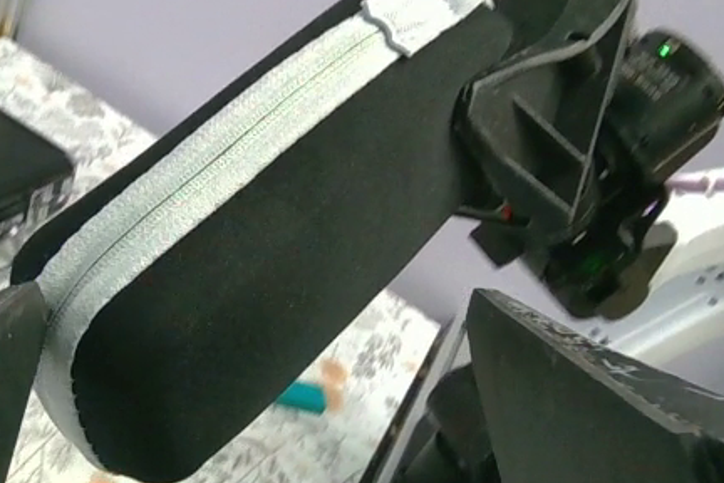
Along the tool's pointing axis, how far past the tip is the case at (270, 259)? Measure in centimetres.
1.8 cm
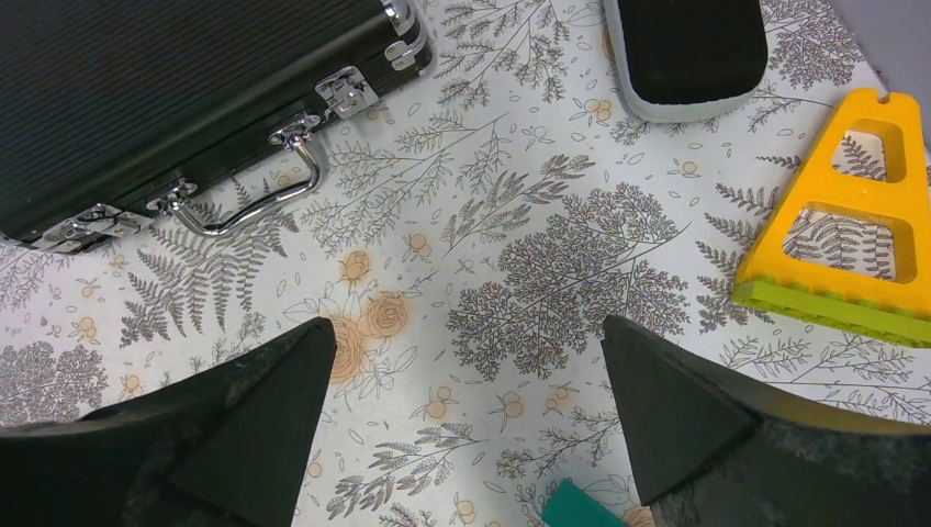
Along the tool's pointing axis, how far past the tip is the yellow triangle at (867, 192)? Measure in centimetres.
11.4 cm
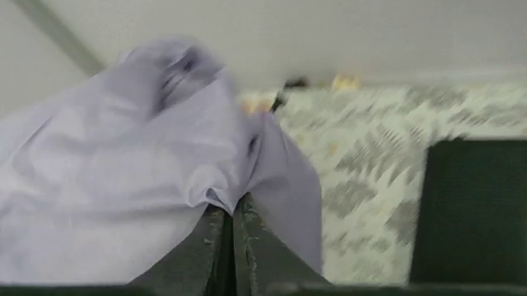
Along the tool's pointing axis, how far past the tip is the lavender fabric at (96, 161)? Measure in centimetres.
2.2 cm
